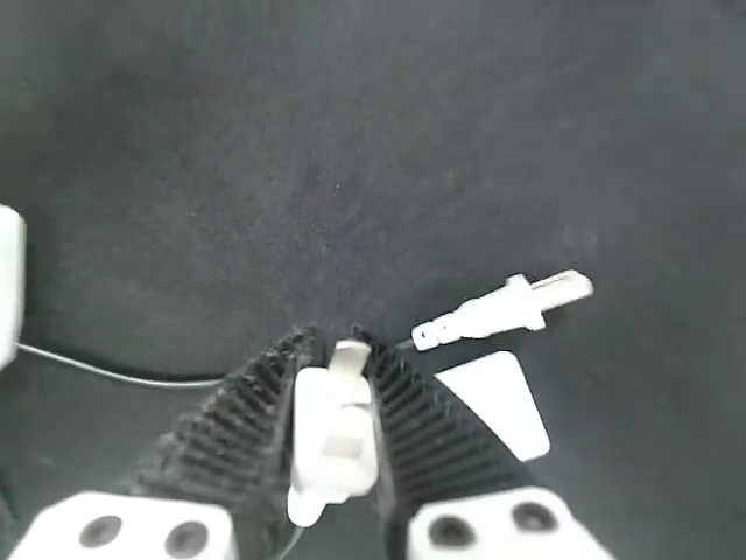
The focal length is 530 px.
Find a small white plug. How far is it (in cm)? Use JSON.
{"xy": [516, 306], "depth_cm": 15.6}
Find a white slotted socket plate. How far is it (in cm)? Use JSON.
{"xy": [491, 384], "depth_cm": 16.0}
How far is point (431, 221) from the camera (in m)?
0.167
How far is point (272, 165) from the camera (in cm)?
16.1
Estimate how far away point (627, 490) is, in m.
0.192
